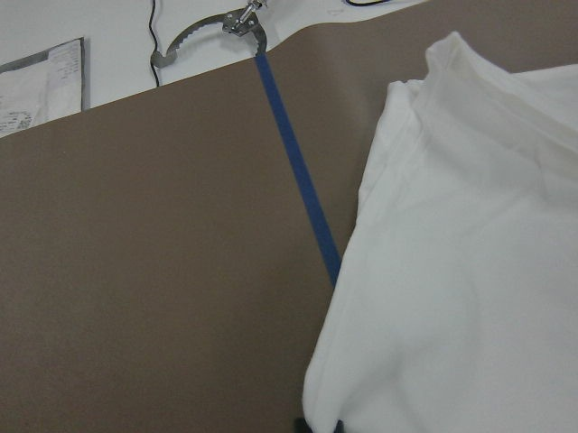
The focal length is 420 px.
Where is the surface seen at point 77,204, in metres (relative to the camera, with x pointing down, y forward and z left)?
(-0.011, 0.317, 0.160)

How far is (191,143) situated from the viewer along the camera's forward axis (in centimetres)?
32.8

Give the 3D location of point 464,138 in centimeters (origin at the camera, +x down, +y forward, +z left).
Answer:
(-5.5, 28.4, -11.9)

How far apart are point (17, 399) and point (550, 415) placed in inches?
11.39

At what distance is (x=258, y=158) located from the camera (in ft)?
1.011

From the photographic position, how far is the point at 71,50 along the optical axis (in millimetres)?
602

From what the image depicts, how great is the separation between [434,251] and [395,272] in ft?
0.089

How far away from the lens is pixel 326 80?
33.4 cm

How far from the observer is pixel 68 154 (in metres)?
0.346

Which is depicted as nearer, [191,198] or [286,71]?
[191,198]

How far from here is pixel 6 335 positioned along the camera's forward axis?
10.67 inches

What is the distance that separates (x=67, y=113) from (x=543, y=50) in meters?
0.524

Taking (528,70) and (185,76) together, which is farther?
(185,76)

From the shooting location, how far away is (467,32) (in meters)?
0.336

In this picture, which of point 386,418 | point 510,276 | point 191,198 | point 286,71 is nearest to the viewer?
point 386,418

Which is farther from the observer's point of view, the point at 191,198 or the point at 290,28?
the point at 290,28

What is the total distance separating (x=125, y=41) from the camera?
1.955 ft

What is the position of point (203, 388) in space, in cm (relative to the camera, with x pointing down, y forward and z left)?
(9.4, 23.2, 4.7)

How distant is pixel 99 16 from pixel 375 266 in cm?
61.8

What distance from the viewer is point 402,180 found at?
0.276 meters

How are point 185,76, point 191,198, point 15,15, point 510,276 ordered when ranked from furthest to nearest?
1. point 15,15
2. point 185,76
3. point 191,198
4. point 510,276

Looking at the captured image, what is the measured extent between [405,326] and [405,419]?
0.153ft
